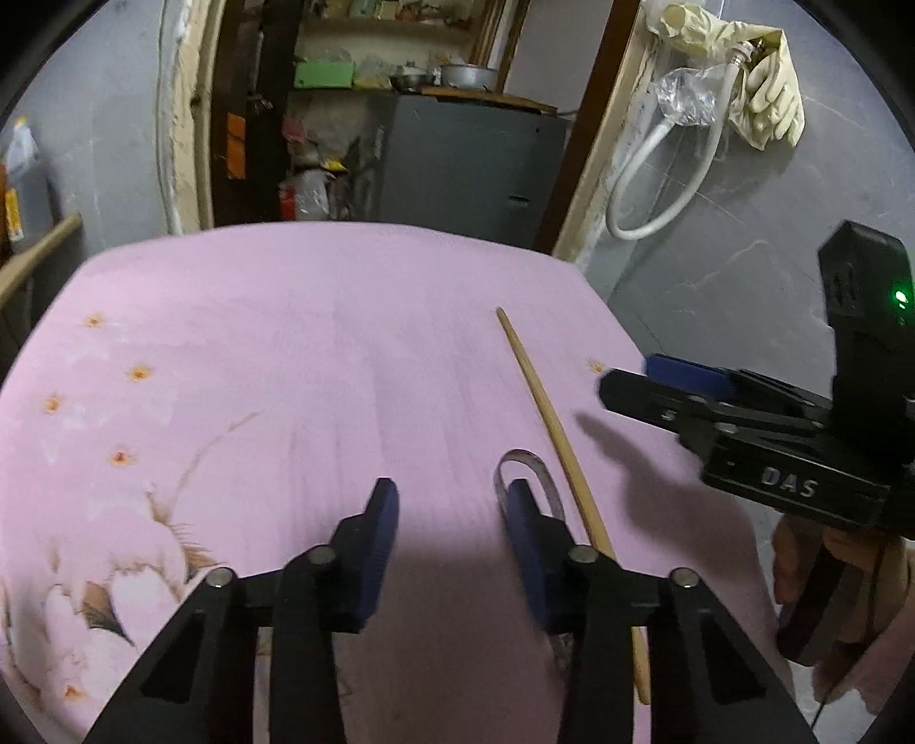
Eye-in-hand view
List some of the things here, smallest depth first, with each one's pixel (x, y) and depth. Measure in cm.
- gray metal cabinet: [488, 173]; 79.8 cm
- clear plastic bag: [307, 189]; 112.4 cm

